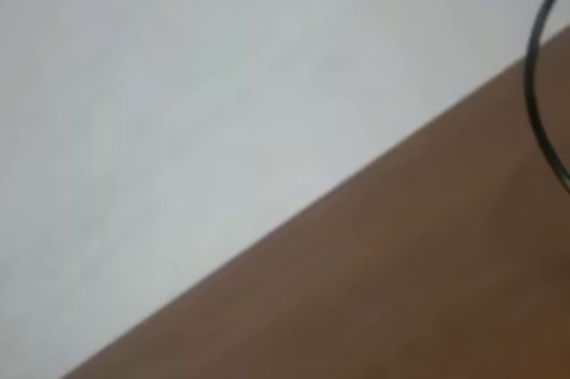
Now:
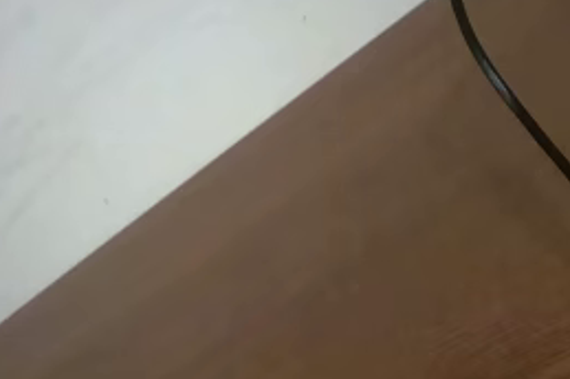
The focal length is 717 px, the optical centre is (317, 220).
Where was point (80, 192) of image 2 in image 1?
[146, 255]
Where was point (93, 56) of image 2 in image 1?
[167, 129]
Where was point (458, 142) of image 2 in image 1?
[522, 228]
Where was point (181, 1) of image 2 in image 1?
[253, 81]
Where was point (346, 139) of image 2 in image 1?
[408, 218]
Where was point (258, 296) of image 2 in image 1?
[324, 368]
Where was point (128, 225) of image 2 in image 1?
[189, 288]
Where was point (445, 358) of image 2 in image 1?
out of view
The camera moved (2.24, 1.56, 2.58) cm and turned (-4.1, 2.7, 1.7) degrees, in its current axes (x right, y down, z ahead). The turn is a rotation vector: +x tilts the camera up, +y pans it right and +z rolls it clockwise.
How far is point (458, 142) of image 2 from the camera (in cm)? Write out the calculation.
Same point in image 1: (522, 228)
Lens distortion: small
Corrected for the turn = (522, 228) rotated by (4.1, -2.7, -1.7) degrees = (486, 171)
Shift in y = 171 - 142 = 29 px
Pixels from centre = 171 - 220 = -49 px
Depth = (focal length * move down - pixels from centre * move ahead) / shift = (717 * 1.56 - (-49) * 2.58) / 29 = (1118.52 - (-126.42)) / 29 = 1244.94 / 29 = 42.9 cm
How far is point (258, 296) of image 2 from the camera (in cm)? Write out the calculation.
Same point in image 1: (324, 368)
Lens distortion: small
Corrected for the turn = (324, 368) rotated by (4.1, -2.7, -1.7) degrees = (294, 315)
Shift in x = 294 - 258 = 36 px
Pixels from centre = 294 - 317 = -23 px
Depth = (focal length * move right - pixels from centre * move ahead) / shift = (717 * 2.24 - (-23) * 2.58) / 36 = (1606.08 - (-59.34)) / 36 = 1665.42 / 36 = 46.3 cm
